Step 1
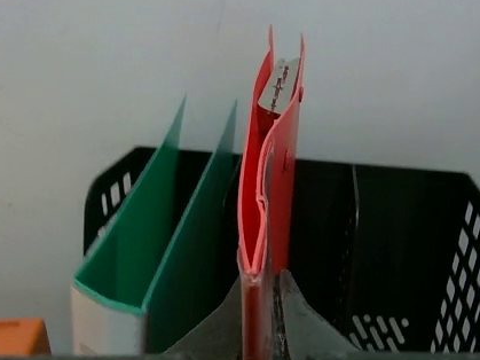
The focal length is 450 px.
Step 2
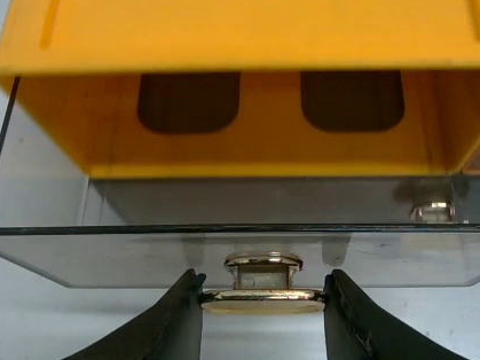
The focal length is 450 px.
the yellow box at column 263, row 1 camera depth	0.142 metres
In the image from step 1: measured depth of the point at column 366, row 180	0.324 metres
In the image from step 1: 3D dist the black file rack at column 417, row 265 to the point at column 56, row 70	0.308 metres
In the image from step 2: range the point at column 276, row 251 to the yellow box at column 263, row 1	0.077 metres
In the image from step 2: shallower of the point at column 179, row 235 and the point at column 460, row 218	the point at column 179, row 235
